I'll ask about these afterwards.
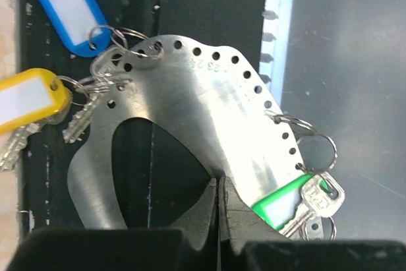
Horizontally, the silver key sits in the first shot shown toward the left.
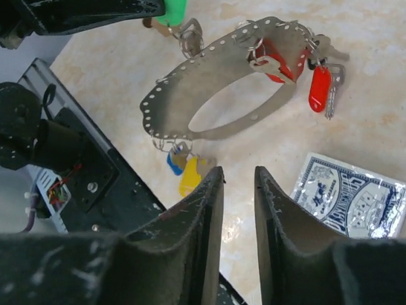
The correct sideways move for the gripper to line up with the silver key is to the right.
